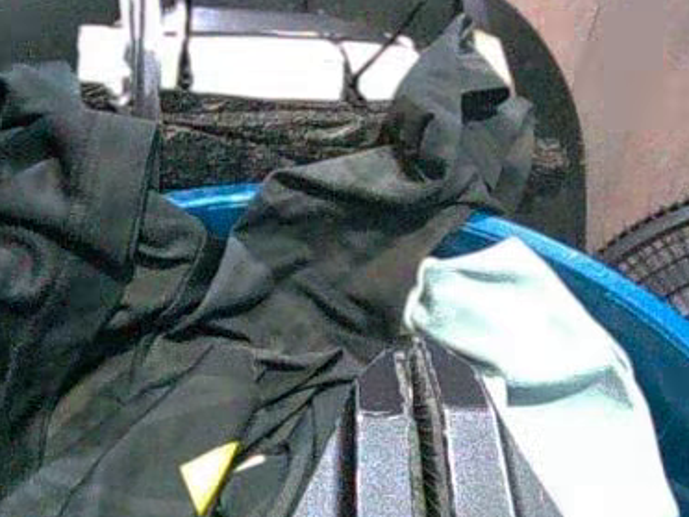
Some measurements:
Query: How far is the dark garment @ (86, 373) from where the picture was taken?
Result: 0.270 meters.
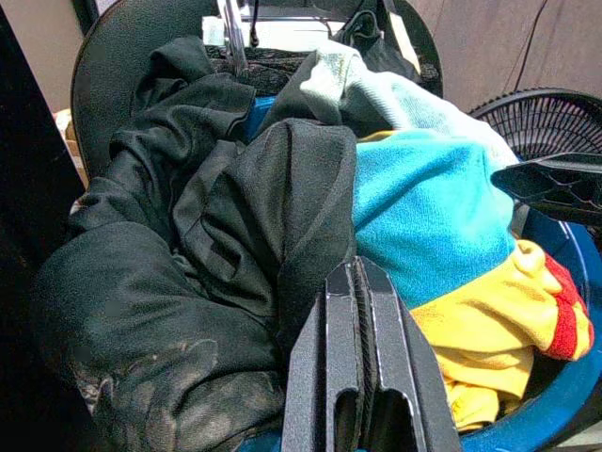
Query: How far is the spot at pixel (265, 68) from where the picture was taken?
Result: 0.308 meters.
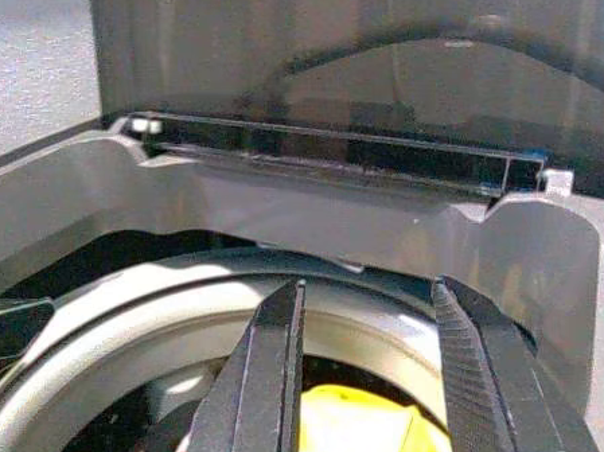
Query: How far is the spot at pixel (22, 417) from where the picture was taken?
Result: 0.421 meters.
